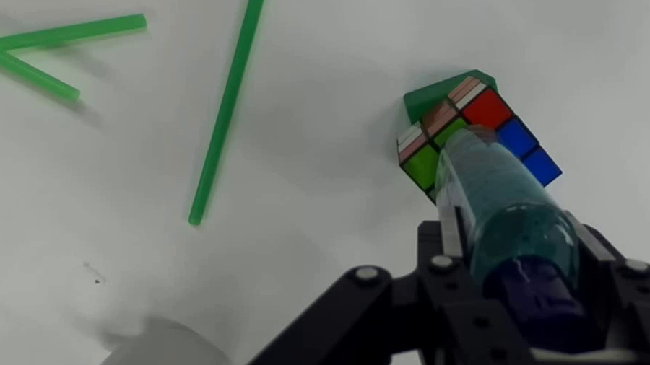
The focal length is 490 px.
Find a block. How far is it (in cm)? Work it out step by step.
Position in the image: (513, 133)
Edges: (504, 124), (528, 151)
Span in the image = sqrt((528 - 504)^2 + (151 - 124)^2) = 36 px
Real span: about 1.6 cm
Distance = focal length * real span / span in the image = 490 * 1.6 / 36 = 21.8 cm
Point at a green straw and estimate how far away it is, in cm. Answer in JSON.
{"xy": [202, 197], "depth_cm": 33.2}
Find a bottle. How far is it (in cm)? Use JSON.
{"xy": [520, 231], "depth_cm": 14.2}
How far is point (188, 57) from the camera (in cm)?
30.2
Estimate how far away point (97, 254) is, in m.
0.344
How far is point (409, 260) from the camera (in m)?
0.351
